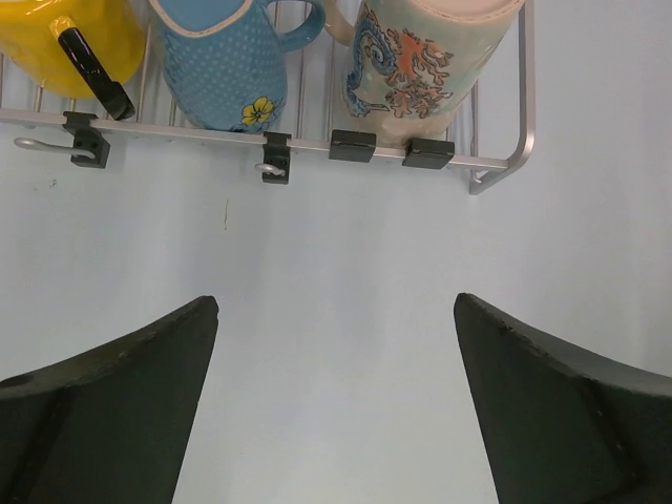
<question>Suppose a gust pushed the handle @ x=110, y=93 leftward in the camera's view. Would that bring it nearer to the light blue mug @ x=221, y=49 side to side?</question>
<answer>No.</answer>
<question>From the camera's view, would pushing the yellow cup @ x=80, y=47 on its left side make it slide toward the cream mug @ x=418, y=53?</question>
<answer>Yes.</answer>
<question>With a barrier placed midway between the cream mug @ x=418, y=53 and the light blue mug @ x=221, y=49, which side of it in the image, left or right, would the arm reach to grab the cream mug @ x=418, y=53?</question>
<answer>Right.</answer>
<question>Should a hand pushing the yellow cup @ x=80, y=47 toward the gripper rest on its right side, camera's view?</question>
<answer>No.</answer>
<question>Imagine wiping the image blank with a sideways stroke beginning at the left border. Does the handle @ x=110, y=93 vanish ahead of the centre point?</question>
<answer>Yes.</answer>
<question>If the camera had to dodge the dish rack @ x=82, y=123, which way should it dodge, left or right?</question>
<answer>Right.</answer>
